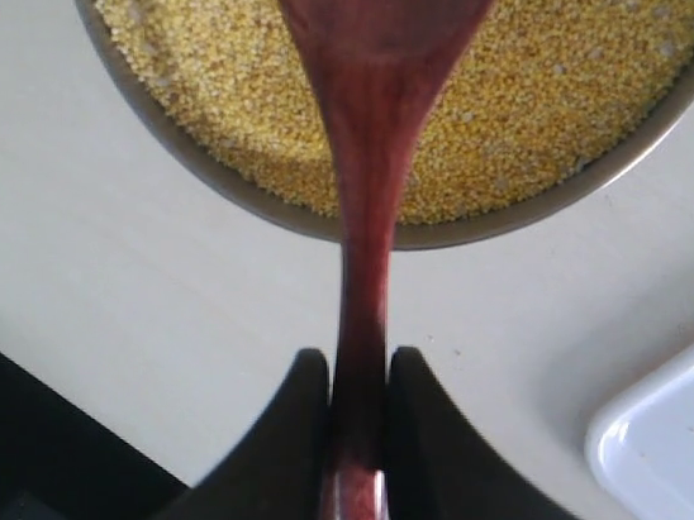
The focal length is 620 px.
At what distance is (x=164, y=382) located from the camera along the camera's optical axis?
0.277 meters

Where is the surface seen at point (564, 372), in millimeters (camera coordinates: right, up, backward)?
(87, -45, -251)

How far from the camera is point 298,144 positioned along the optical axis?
16.3 cm

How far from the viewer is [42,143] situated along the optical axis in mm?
236

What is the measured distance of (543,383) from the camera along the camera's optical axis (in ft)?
0.836

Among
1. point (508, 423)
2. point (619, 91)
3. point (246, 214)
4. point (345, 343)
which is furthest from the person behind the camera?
point (508, 423)

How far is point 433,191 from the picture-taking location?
6.42 inches

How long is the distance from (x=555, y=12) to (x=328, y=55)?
0.242ft

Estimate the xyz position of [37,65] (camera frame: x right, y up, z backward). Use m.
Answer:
(-0.110, 0.069, -0.223)

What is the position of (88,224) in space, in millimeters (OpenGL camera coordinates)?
(-102, 14, -248)

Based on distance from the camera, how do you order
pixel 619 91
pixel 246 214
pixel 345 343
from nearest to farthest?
1. pixel 345 343
2. pixel 619 91
3. pixel 246 214

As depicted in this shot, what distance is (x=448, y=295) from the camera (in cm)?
24.3

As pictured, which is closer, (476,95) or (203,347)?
(476,95)

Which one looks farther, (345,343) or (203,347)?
(203,347)

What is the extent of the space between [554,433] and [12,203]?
23.8cm

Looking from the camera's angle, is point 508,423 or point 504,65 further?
point 508,423

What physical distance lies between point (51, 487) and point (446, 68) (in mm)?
312

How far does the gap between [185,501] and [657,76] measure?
0.133 metres

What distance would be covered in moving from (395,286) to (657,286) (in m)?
0.097

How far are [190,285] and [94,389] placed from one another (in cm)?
7.4

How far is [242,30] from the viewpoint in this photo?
15.4cm

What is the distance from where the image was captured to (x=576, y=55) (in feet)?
0.474

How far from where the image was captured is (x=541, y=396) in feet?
0.845
